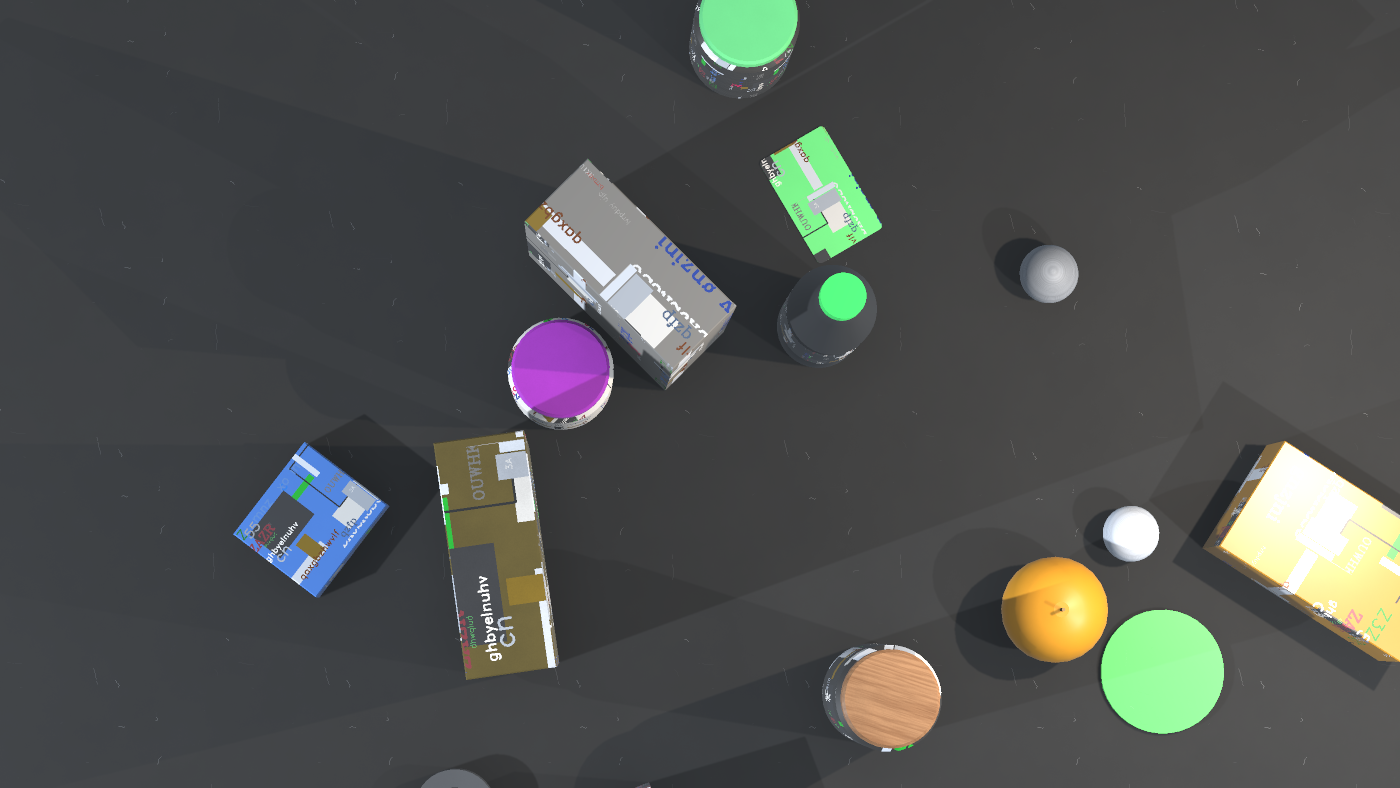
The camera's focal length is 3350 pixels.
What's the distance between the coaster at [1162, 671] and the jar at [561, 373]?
approx. 0.49 meters

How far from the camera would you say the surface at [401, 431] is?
approx. 2.39 meters

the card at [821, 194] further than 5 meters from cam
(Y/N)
N

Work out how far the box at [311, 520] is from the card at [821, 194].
approx. 0.43 meters

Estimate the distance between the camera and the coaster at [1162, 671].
approx. 2.39 meters

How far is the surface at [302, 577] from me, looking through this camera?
approx. 2.35 meters

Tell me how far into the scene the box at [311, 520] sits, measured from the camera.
approx. 2.36 meters

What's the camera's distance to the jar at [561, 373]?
approx. 2.29 meters

